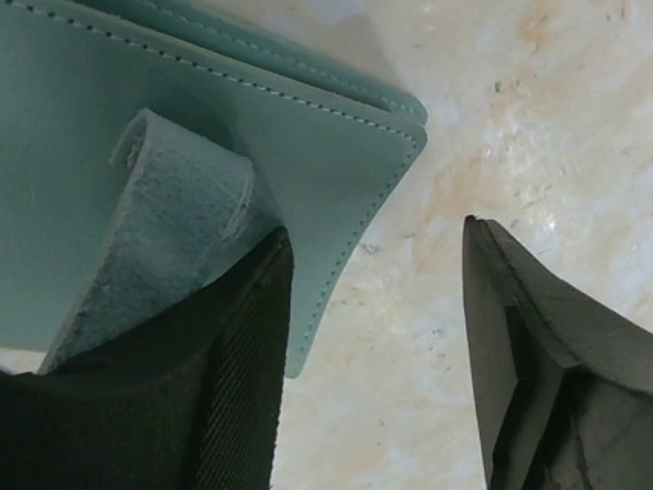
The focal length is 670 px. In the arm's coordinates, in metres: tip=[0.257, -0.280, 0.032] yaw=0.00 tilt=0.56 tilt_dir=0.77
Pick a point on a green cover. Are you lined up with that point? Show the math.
Green cover: at (9, 49)
Spot straight below the gripper: (360, 204)
Error right in the image ≈ -0.065 m
Error up in the image ≈ 0.050 m
Image right, in the arm's axes = (cos(yaw), sin(yaw)) = (cos(0.00), sin(0.00)) = (1.000, 0.000)
Image up, in the arm's axes = (-sin(yaw), cos(yaw)) = (0.000, 1.000)
Move = error right × image right + error up × image up = -0.065 × (1.000, 0.000) + 0.050 × (0.000, 1.000) = (-0.065, 0.050) m
Target = tip + move = (0.257, -0.280) + (-0.065, 0.050) = (0.192, -0.230) m
Distance to move = √((-0.065)² + 0.050²) = 0.082 m
Lined up (within 0.02 m)? 0.082 ≥ 0.02, so no
